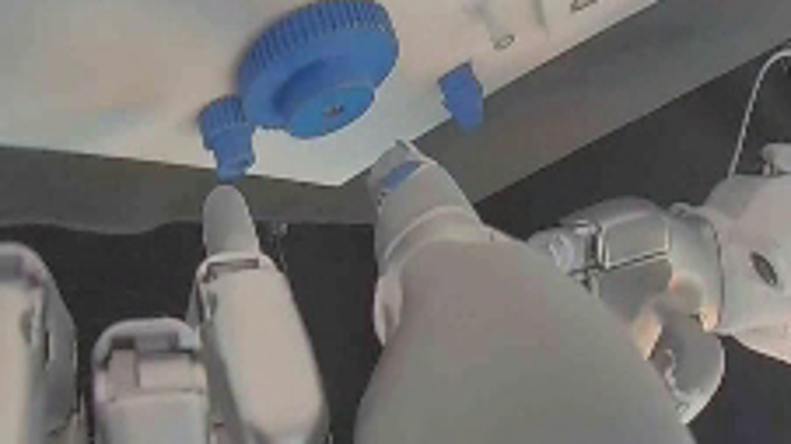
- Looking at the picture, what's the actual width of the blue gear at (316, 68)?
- ~5.6 cm
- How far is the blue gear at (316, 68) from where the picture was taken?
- ~15.0 cm
